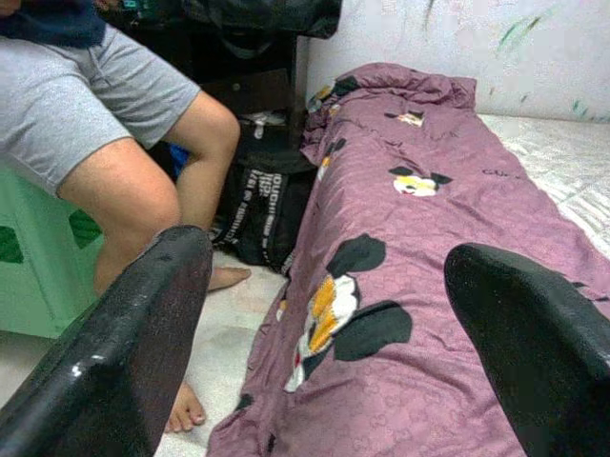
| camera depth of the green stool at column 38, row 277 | 76cm. |
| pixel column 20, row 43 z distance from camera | 60cm. |
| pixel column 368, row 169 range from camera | 88cm. |
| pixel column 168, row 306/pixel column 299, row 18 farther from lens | Pixel column 299, row 18. |
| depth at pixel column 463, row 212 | 71cm. |
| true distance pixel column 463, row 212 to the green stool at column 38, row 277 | 83cm. |
